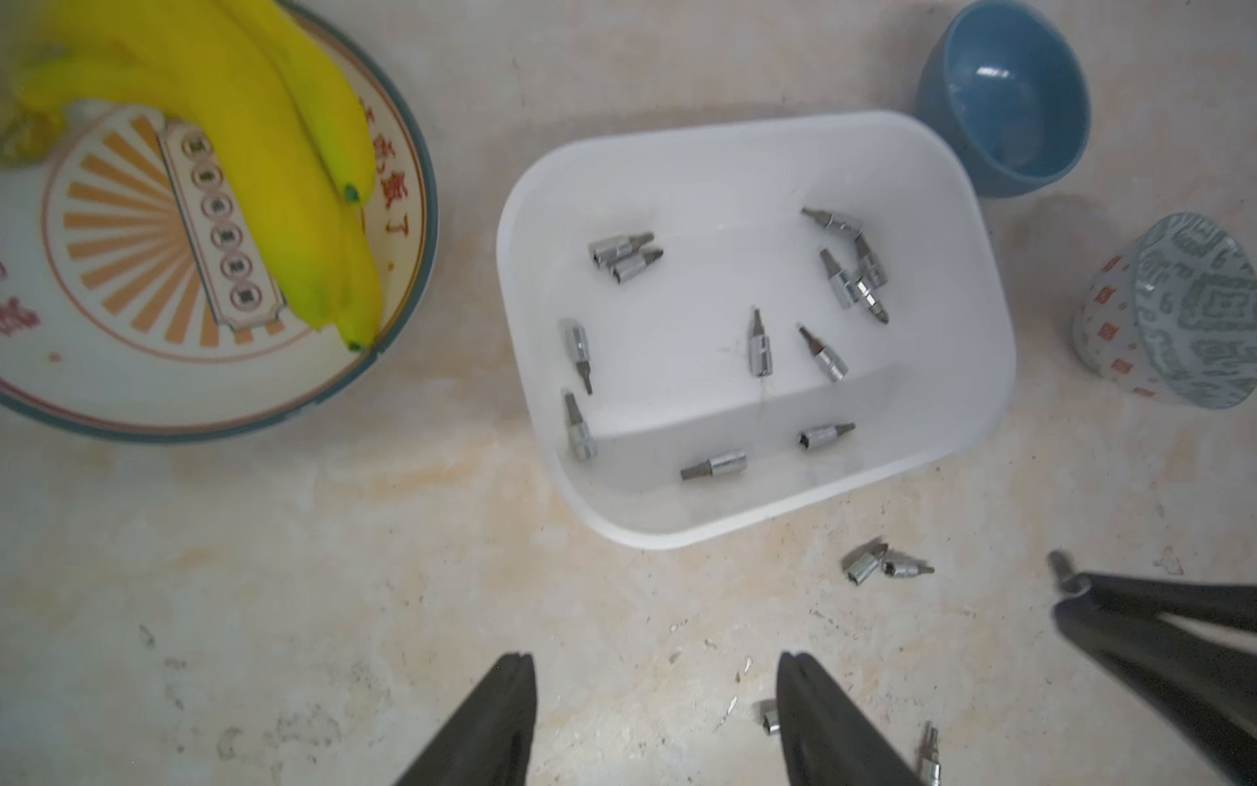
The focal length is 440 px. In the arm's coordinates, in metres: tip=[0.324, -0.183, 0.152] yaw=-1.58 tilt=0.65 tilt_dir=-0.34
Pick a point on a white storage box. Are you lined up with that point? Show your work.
White storage box: at (715, 183)
Going straight down, the gripper lands at: (574, 552)
Gap right in the picture ≈ 0.062 m
Gap up in the picture ≈ 0.176 m
Picture right, in the arm's axes = (cos(yaw), sin(yaw)) = (cos(-1.58), sin(-1.58)) = (-0.009, -1.000)
Picture up, in the arm's axes = (-sin(yaw), cos(yaw)) = (1.000, -0.009)
Move = gap right × picture right + gap up × picture up = 0.062 × (-0.009, -1.000) + 0.176 × (1.000, -0.009) = (0.175, -0.064) m
Target = tip + move = (0.324, -0.183) + (0.175, -0.064) = (0.499, -0.247) m
Distance to move = √(0.175² + (-0.064)²) = 0.186 m
Lined up (within 0.02 m)? 0.186 ≥ 0.02, so no
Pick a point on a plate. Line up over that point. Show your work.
Plate: at (135, 408)
Going straight down, the gripper lands at: (574, 552)
Gap right in the picture ≈ -0.185 m
Gap up in the picture ≈ 0.063 m
Picture right, in the arm's axes = (cos(yaw), sin(yaw)) = (cos(-1.58), sin(-1.58)) = (-0.009, -1.000)
Picture up, in the arm's axes = (-sin(yaw), cos(yaw)) = (1.000, -0.009)
Move = gap right × picture right + gap up × picture up = -0.185 × (-0.009, -1.000) + 0.063 × (1.000, -0.009) = (0.065, 0.184) m
Target = tip + move = (0.324, -0.183) + (0.065, 0.184) = (0.389, 0.001) m
Distance to move = √(0.065² + 0.184²) = 0.195 m
Lined up to begin with (within 0.02 m)? 0.195 ≥ 0.02, so no
